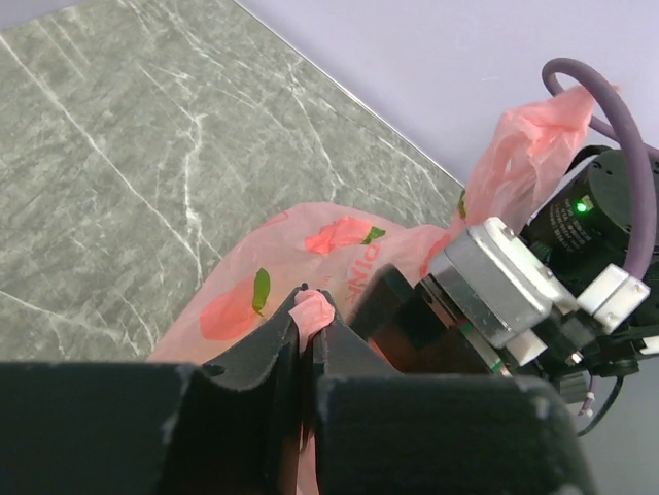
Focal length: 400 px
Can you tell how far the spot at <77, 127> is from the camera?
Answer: 40.3 centimeters.
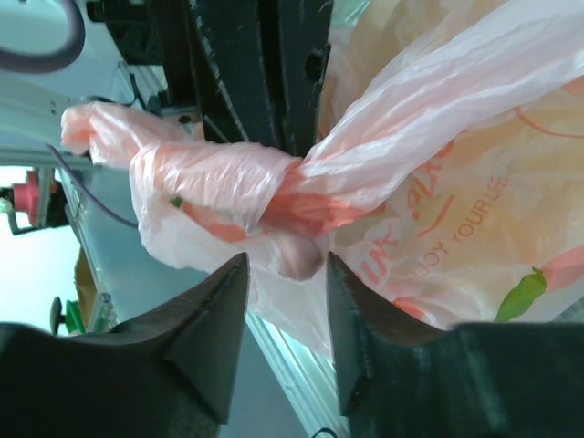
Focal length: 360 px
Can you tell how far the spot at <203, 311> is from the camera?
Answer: 8.6 centimeters.
